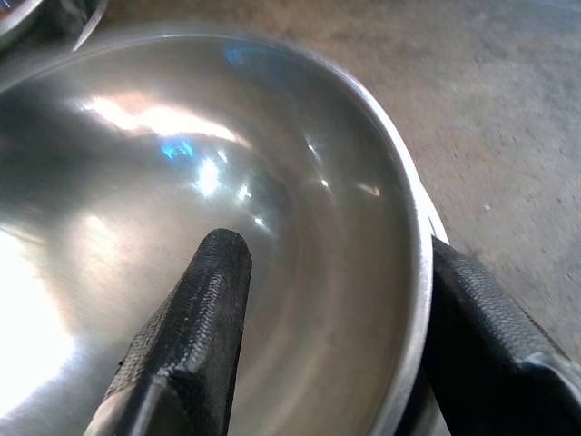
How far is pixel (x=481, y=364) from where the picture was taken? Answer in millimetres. 63 mm
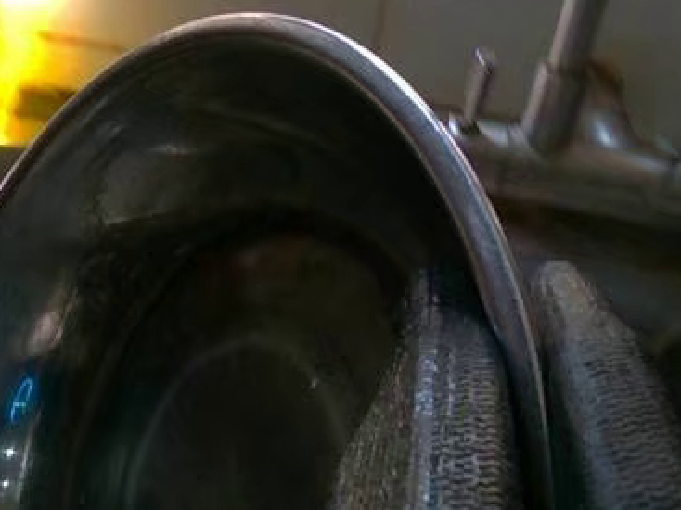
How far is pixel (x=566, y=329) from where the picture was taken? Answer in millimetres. 76 mm
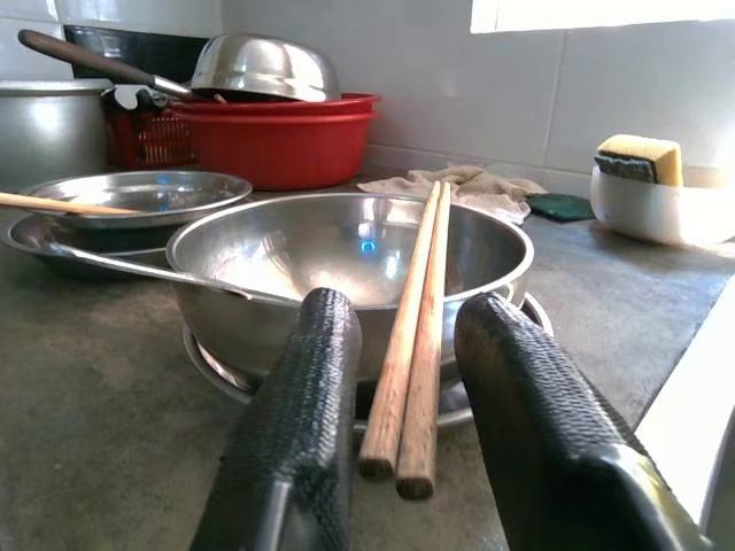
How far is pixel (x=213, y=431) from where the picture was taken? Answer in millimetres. 183 mm
